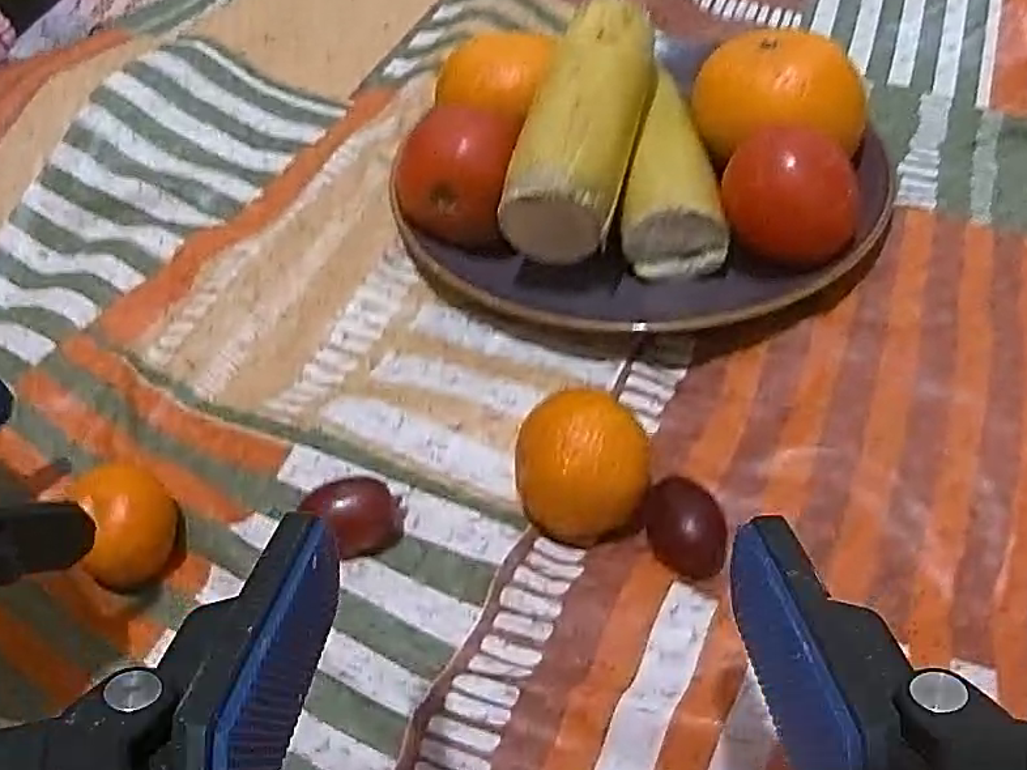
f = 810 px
Q1. Were the photo printed and hung upside down on a wall, which of the orange located at column 586, row 471 or the glossy red tomato located at column 788, row 187 would be seen nearer the ceiling?
1. the glossy red tomato
2. the orange
A1. 2

Q2. Which edge of the image, left or right, should be trimmed inward to remove the glossy red tomato located at column 788, row 187 while keeping the orange located at column 586, row 471?
1. right
2. left
A2. 1

